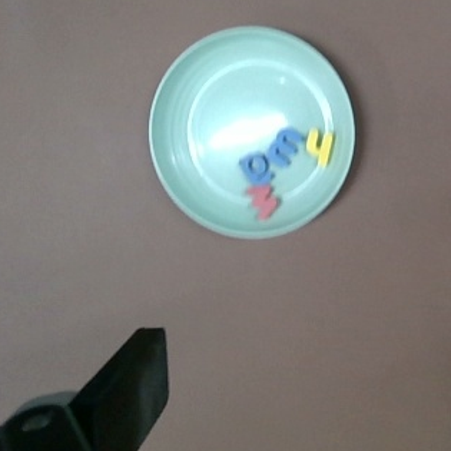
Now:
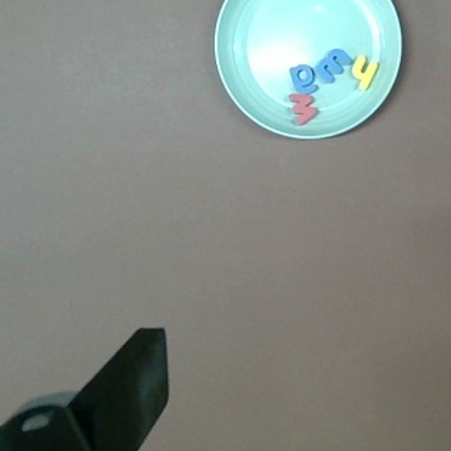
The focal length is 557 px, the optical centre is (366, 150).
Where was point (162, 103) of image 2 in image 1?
[115, 227]
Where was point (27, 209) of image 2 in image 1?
[0, 369]
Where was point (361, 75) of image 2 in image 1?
[318, 150]
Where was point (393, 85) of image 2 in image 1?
[353, 153]
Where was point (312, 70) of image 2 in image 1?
[264, 157]
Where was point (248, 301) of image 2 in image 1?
[252, 422]
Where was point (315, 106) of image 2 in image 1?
[276, 195]
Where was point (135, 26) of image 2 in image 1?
[69, 152]
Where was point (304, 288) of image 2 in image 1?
[310, 396]
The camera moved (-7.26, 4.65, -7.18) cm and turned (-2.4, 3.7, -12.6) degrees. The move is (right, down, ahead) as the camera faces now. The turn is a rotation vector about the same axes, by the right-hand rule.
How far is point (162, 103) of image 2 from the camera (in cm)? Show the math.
Same point in image 1: (115, 227)
Lens distortion: small
Without the rotation = (115, 227) rotated by (2.4, -3.7, 12.6) degrees = (63, 143)
Shift in x = 63 − 162 = -99 px
Pixels from centre = 63 − 366 = -303 px
Depth = (focal length × move right − pixels from centre × move ahead) ÷ shift = (557 × (-7.26) − (-303) × (-7.18)) ÷ (-99) = (-4043.82 − 2175.54) ÷ (-99) = -6219.36 ÷ (-99) = 62.8 cm
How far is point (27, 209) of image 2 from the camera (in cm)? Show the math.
Same point in image 1: (0, 369)
Lens distortion: too large to triangulate
Depth ≈ 63.2 cm
